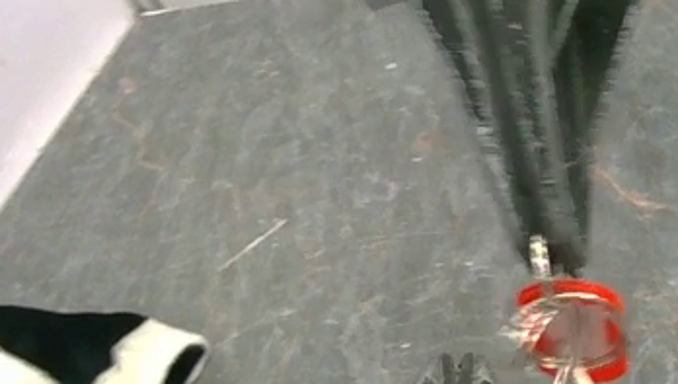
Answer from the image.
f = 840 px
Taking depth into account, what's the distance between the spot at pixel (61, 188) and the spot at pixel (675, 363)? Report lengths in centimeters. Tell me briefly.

~62.3cm

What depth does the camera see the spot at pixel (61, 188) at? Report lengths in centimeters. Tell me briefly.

Depth: 88.0cm.

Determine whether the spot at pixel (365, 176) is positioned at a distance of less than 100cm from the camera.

Yes.

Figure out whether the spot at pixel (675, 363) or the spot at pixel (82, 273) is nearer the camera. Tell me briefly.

The spot at pixel (675, 363), it seems.

